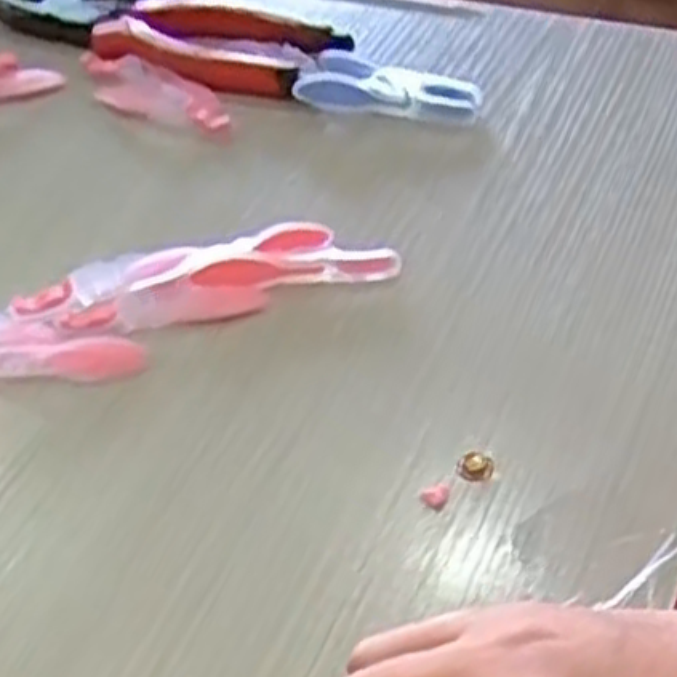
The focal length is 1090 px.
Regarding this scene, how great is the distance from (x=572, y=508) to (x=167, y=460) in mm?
141

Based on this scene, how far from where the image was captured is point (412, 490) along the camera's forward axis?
0.350 m

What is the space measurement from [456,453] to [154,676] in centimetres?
12.1

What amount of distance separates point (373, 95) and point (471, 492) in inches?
8.53

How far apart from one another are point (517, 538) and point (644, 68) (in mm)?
265

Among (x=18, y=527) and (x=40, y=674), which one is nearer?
(x=40, y=674)

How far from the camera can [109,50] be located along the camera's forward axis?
1.835 feet

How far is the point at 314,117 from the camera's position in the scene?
50.9 cm

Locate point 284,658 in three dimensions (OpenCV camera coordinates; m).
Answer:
(-0.017, 0.095, 0.317)

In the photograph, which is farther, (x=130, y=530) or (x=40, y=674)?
(x=130, y=530)

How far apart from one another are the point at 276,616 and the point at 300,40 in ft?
0.984

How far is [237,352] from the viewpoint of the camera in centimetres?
41.5

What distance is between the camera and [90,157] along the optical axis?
20.65 inches

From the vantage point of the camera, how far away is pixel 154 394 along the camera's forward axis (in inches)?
15.92

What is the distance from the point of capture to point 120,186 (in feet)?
1.695

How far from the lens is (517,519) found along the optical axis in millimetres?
338

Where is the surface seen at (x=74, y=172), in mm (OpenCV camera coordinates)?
(-117, -71, 522)

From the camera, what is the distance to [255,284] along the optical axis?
1.402 ft

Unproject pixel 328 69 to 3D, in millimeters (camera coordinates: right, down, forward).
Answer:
(-3, -118, 518)
